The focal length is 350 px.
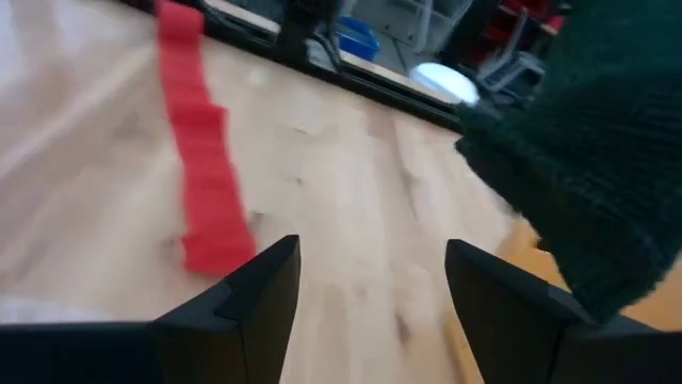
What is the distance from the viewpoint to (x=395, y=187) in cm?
41.9

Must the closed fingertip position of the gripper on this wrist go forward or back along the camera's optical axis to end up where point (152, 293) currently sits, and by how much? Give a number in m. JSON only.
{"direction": "forward", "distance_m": 0.107}

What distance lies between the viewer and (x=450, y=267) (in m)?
0.102

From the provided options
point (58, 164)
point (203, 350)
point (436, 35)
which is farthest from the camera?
point (436, 35)

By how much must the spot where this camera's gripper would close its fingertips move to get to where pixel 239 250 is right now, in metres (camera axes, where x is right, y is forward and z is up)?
(-0.087, 0.145, -0.023)

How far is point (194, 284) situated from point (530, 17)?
4045 millimetres

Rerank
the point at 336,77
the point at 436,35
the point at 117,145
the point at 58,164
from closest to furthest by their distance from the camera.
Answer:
the point at 58,164, the point at 117,145, the point at 336,77, the point at 436,35

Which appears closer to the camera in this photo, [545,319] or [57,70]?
[545,319]

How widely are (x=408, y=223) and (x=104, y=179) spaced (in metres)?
0.282

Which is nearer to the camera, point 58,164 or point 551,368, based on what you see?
point 551,368

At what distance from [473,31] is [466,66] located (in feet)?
1.197

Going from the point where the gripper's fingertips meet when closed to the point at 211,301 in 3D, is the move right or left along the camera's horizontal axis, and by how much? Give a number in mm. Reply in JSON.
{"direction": "left", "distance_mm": 35}

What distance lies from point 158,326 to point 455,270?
8.0 cm

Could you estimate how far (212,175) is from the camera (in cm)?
30.4

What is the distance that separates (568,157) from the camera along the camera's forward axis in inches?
2.51

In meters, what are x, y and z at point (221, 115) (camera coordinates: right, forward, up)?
(-0.124, 0.349, 0.079)

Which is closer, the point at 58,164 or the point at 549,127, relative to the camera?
the point at 549,127

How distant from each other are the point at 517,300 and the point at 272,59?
531 mm

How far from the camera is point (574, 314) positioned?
64 mm

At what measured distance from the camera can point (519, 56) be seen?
10.217 feet

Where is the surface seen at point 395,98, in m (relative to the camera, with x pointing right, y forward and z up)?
(0.090, 0.583, 0.161)

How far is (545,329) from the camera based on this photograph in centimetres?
6.2

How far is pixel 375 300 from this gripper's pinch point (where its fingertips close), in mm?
189

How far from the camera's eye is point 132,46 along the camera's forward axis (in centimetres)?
40.7

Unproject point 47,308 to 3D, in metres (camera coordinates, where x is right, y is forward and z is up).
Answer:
(-0.164, 0.188, -0.064)

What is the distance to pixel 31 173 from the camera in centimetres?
24.1

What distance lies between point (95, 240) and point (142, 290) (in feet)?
0.162
